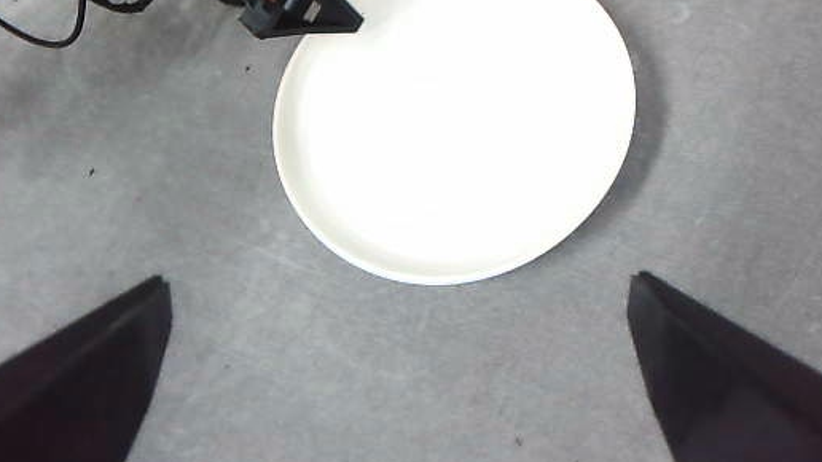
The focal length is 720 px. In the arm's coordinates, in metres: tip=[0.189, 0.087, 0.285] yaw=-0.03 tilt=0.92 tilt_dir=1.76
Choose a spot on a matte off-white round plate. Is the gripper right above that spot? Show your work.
Matte off-white round plate: pixel (453, 136)
Going straight down, the gripper lands at: (549, 452)
Error right in the picture: about -0.037 m
Error up in the picture: about 0.167 m
Picture right, in the arm's axes = (cos(yaw), sin(yaw)) = (cos(-0.03), sin(-0.03)) = (1.000, -0.030)
Picture up, in the arm's axes = (-sin(yaw), cos(yaw)) = (0.030, 1.000)
Move = error right * picture right + error up * picture up = -0.037 * (1.000, -0.030) + 0.167 * (0.030, 1.000) = (-0.032, 0.168) m
Target = tip + move = (0.189, 0.087) + (-0.032, 0.168) = (0.157, 0.255) m
Distance to move = sqrt((-0.032)^2 + 0.168^2) = 0.171 m
Lined up (within 0.02 m)? 0.171 >= 0.02, so no
